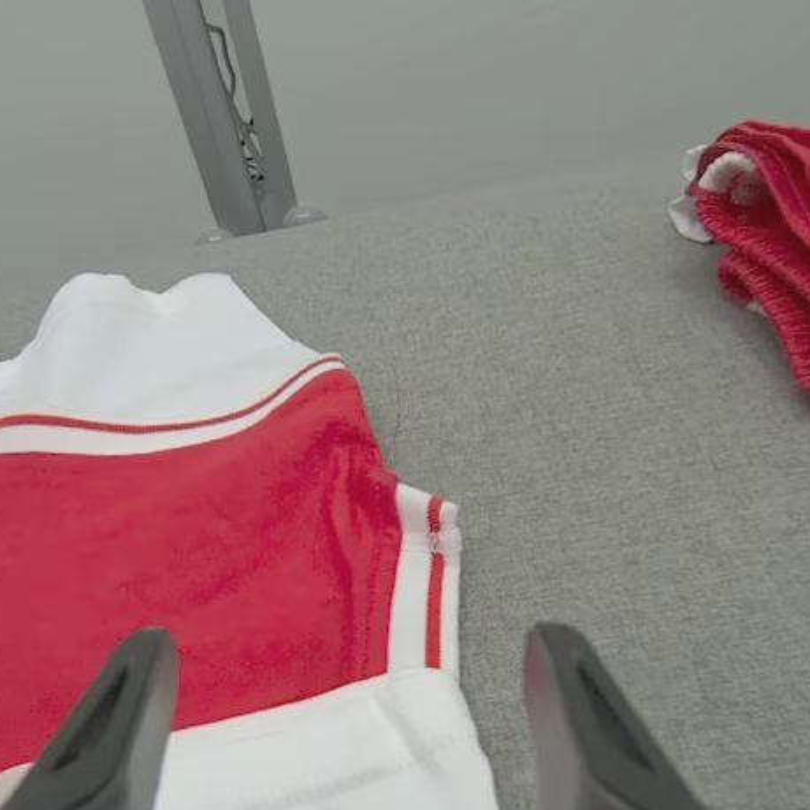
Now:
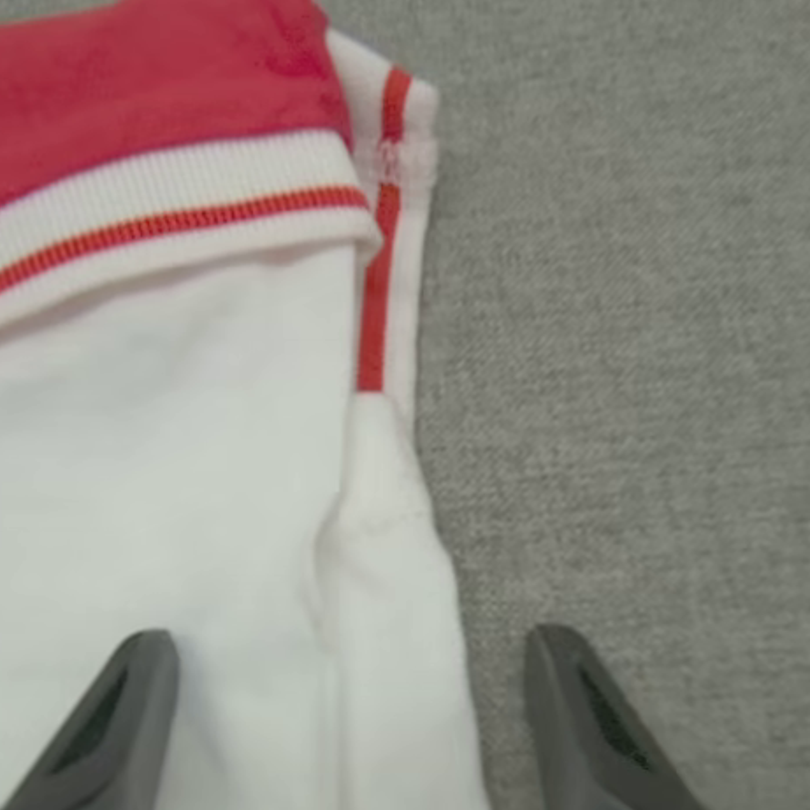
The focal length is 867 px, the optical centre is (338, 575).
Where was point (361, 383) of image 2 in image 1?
[425, 668]
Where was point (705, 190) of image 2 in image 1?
[613, 557]
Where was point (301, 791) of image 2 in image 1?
out of view
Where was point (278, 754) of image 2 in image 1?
out of view
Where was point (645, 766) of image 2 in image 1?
on the gripper
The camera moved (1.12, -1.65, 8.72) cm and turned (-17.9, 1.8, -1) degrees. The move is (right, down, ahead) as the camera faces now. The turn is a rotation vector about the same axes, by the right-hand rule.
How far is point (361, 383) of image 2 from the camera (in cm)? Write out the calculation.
In image 1: (425, 668)
Lens distortion: small
Without the rotation = (425, 668) rotated by (17.9, -1.8, 1) degrees = (399, 396)
Shift in x = 399 − 361 = 38 px
Pixels from centre = 399 − 338 = 61 px
Depth = (focal length × move right − pixels from centre × move ahead) / shift = (867 × 1.12 − 61 × 8.72) / 38 = (971.04 − 531.92) / 38 = 439.12 / 38 = 11.6 cm
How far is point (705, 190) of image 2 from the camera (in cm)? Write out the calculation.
In image 1: (613, 557)
Lens distortion: small
Without the rotation = (613, 557) rotated by (17.9, -1.8, 1) degrees = (600, 282)
Shift in x = 600 − 705 = -105 px
Pixels from centre = 600 − 338 = 262 px
Depth = (focal length × move right − pixels from centre × move ahead) / shift = (867 × 1.12 − 262 × 8.72) / (-105) = (971.04 − 2284.64) / (-105) = -1313.6 / (-105) = 12.5 cm
